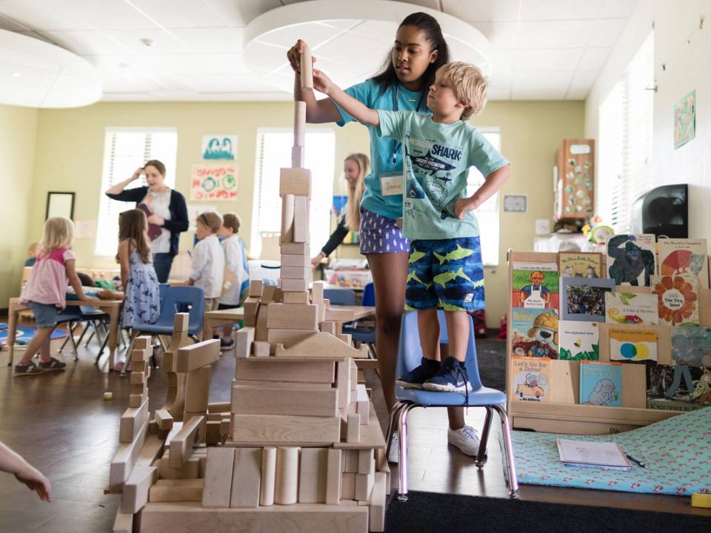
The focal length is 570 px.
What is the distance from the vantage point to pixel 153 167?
4.41 m

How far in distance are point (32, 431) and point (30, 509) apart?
2.88ft

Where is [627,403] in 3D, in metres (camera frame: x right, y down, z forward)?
(1.14, 0.57, 2.38)

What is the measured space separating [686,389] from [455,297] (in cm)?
132

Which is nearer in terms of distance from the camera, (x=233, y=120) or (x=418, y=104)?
(x=418, y=104)

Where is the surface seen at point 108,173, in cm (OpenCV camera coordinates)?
(-351, -132, 814)

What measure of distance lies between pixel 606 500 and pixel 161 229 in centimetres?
362

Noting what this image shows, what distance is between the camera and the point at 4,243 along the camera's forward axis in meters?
7.83

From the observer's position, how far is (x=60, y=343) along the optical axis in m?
5.06

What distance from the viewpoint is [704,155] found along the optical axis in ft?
9.26

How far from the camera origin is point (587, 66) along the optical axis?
19.8ft

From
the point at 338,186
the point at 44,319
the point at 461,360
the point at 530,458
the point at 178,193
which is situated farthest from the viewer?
the point at 338,186

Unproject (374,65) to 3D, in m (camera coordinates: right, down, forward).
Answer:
(0.18, -1.95, 5.53)

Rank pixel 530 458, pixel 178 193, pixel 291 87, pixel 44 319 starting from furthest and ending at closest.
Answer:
1. pixel 291 87
2. pixel 178 193
3. pixel 44 319
4. pixel 530 458

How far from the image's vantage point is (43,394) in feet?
9.78

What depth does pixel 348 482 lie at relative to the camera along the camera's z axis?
1.30m

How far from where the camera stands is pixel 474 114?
72.0 inches

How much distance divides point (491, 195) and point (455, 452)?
3.25ft

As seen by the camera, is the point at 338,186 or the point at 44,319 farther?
the point at 338,186

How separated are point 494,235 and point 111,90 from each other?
5358 mm

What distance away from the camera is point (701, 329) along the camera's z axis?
7.91ft

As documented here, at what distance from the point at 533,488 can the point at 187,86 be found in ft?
22.4
